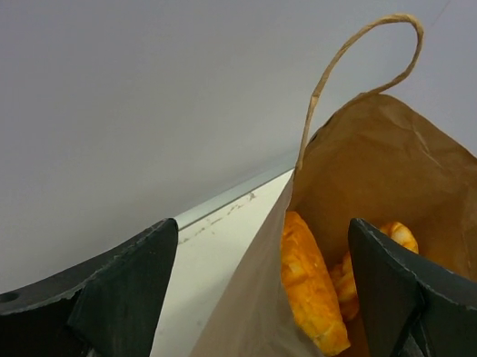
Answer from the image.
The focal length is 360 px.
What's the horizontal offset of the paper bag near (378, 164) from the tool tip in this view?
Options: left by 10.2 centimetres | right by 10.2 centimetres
right by 10.2 centimetres
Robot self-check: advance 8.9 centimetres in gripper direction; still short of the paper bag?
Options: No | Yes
Yes
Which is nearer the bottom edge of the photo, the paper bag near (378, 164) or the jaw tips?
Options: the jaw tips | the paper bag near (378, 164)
the jaw tips
